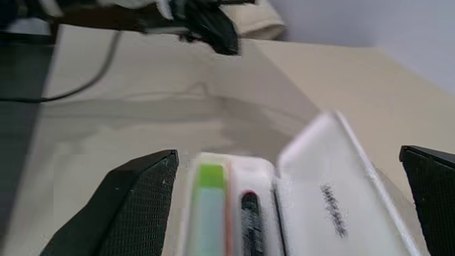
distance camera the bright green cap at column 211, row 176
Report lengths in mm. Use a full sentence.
The range from the camera to the bright green cap at column 211, row 176 is 307 millimeters.
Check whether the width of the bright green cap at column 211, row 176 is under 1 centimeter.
no
